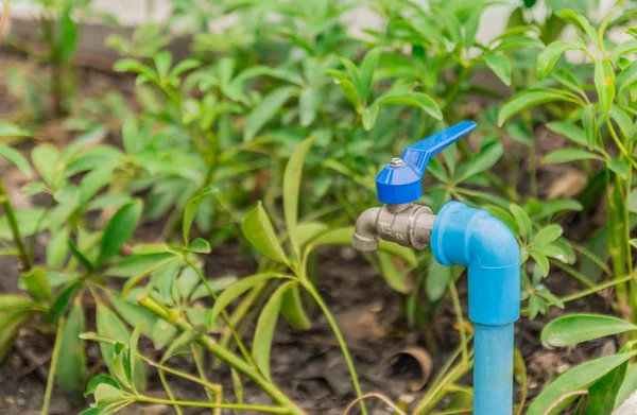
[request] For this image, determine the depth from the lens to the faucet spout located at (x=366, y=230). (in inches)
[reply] 25.9 in
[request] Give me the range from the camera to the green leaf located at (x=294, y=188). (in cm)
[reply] 72.7 cm
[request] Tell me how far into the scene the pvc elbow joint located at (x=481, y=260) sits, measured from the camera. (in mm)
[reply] 617 mm
